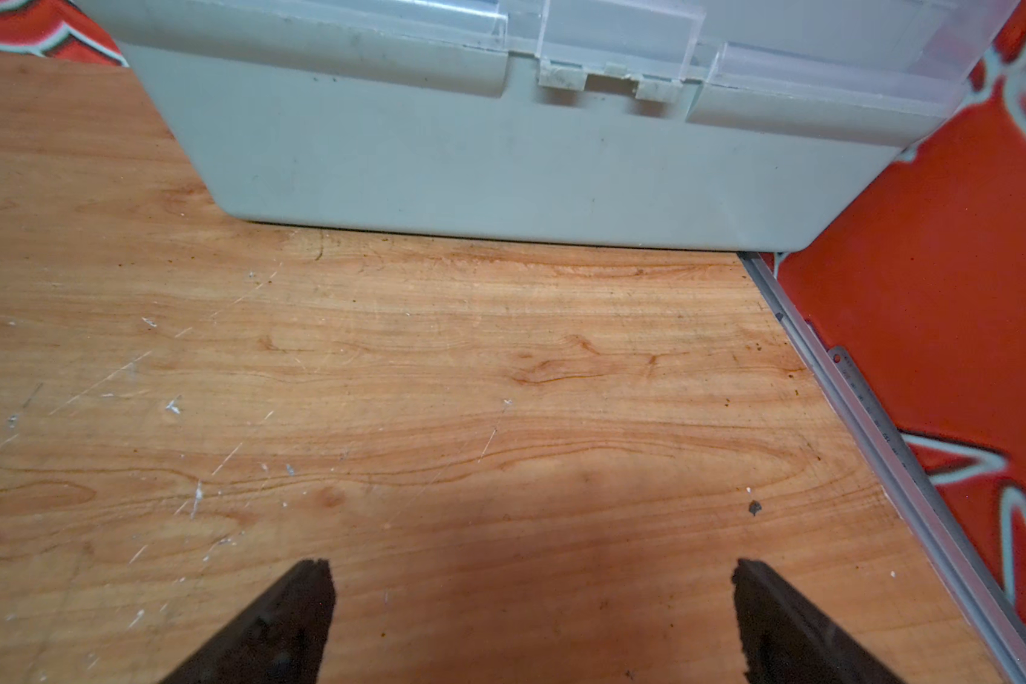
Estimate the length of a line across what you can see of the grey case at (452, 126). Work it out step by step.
True span ≈ 39.1 cm
Endpoints: (168, 126), (941, 126)
Span in pixels = 941 - 168 = 773 px
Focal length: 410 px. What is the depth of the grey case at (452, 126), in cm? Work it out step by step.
Depth = focal length * true span / span in pixels = 410 * 39.1 / 773 = 20.7 cm
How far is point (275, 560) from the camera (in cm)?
14.5
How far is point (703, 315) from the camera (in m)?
0.27
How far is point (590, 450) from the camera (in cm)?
19.4
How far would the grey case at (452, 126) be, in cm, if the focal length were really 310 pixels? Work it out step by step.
Depth = focal length * true span / span in pixels = 310 * 39.1 / 773 = 15.7 cm
